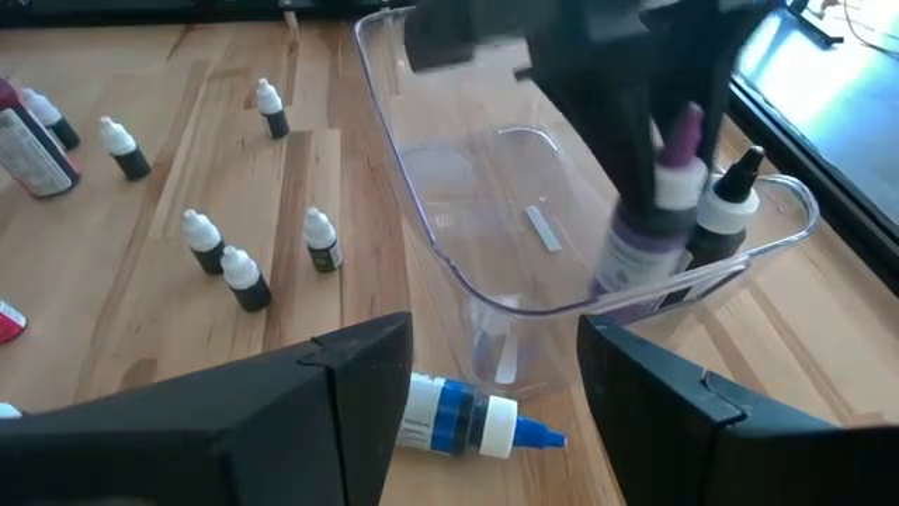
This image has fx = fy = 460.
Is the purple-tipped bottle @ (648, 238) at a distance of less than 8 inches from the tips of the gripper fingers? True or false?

True

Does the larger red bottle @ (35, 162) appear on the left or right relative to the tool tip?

left

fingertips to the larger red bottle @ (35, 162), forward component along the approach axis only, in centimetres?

22

